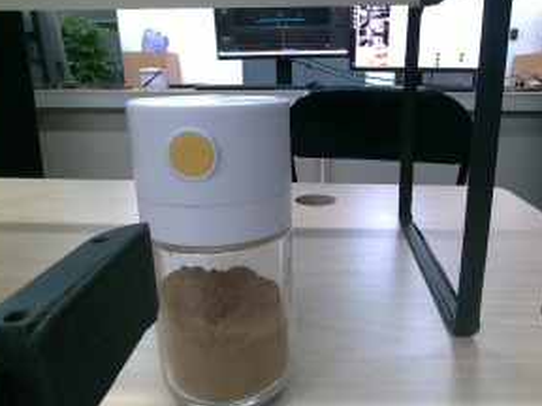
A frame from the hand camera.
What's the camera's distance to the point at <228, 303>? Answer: It's about 15.3 cm away.
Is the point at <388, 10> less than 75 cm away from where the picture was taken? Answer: No
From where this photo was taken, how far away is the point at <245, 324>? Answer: 15.7 cm, roughly.
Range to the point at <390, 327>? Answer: That's 22.9 cm.
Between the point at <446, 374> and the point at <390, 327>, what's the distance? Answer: Straight line: 4.5 cm.
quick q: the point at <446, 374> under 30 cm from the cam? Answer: Yes
